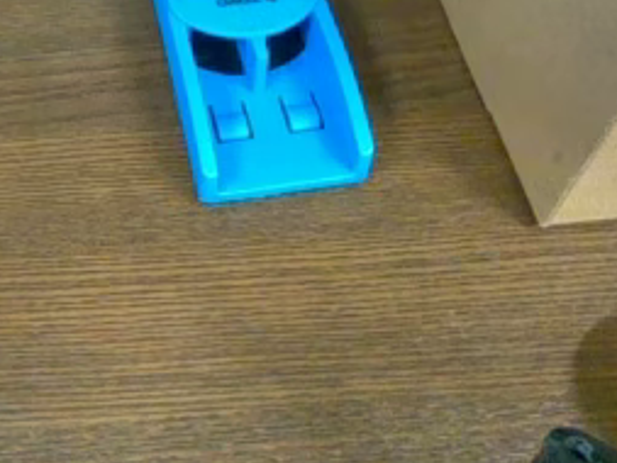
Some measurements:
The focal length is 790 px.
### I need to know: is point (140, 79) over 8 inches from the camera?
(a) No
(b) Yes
(b)

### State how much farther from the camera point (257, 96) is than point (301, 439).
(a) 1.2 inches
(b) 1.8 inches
(b)

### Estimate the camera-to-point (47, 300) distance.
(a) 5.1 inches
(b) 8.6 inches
(b)

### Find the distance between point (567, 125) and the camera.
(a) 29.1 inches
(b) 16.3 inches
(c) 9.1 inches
(c)

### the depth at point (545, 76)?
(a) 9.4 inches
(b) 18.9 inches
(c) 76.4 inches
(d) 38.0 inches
(a)

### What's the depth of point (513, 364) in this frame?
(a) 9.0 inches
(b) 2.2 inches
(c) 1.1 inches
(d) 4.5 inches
(a)

